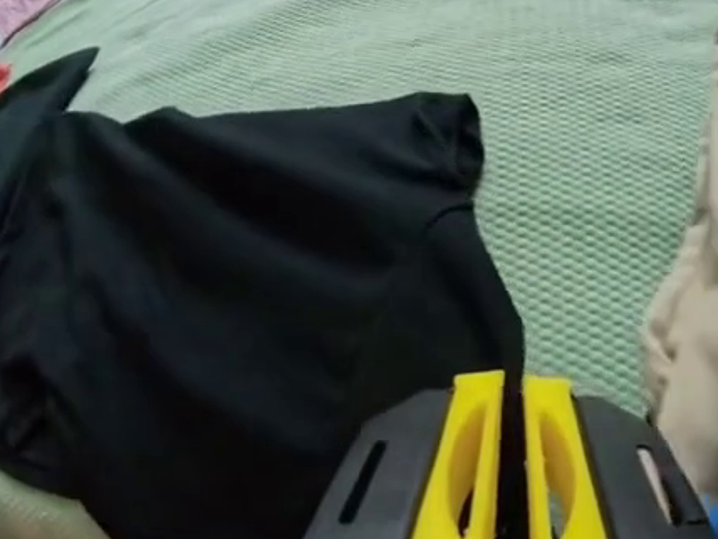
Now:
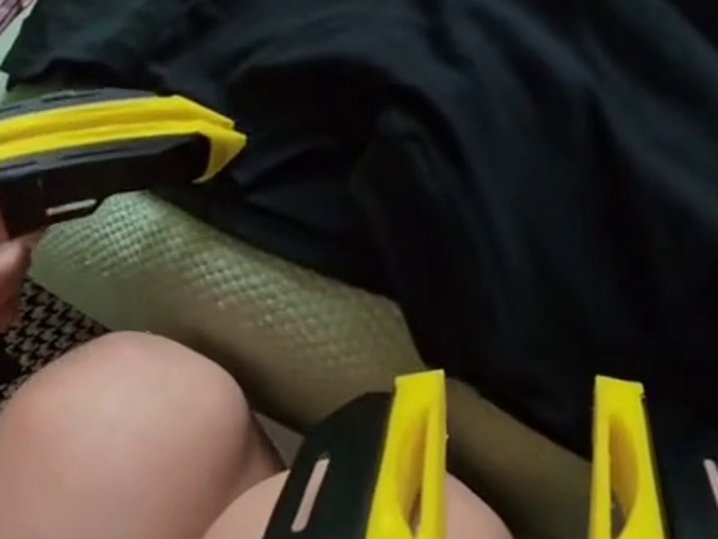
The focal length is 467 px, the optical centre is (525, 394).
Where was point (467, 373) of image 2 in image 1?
[139, 538]
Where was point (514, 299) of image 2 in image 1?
[141, 485]
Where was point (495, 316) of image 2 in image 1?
[136, 499]
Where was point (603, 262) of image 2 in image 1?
[175, 442]
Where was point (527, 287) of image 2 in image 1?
[145, 475]
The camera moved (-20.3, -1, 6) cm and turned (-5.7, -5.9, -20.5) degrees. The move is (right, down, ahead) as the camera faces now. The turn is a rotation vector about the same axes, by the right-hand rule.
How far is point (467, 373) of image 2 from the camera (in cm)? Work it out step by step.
Same point in image 1: (139, 538)
Lens distortion: too large to triangulate
Depth ≈ 19.1 cm
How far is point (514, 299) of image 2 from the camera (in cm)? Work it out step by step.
Same point in image 1: (141, 485)
Lens distortion: too large to triangulate
Depth ≈ 18.5 cm
